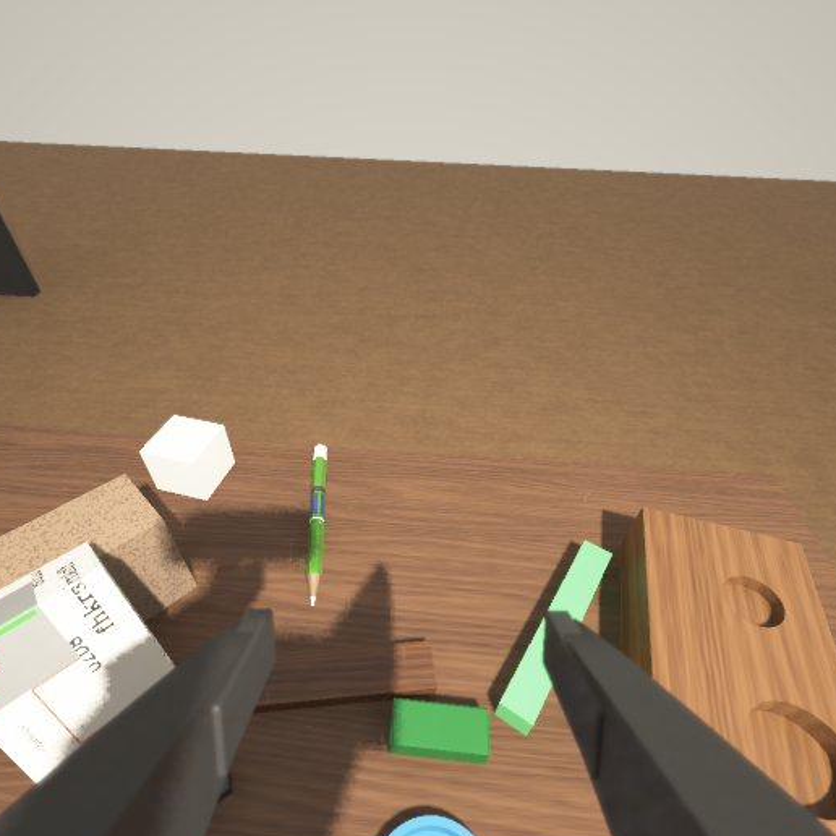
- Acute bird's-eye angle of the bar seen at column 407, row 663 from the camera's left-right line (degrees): 7
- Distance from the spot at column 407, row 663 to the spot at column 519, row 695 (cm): 6.3
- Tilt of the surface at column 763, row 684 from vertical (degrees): 90
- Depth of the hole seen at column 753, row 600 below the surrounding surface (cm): 0.9
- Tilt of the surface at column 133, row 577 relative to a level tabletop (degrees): 90
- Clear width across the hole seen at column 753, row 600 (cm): 3.2
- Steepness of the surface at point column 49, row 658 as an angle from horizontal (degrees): 63
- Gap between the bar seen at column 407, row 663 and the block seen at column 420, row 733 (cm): 0.5
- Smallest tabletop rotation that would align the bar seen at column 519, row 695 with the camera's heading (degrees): 32
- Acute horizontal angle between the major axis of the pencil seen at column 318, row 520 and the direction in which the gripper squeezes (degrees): 84
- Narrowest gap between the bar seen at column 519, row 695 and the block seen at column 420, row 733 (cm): 0.7
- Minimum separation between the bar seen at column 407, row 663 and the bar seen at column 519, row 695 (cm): 3.4
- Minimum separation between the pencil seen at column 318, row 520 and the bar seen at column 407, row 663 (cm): 3.2
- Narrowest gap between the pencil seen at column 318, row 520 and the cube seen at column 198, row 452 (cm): 6.5
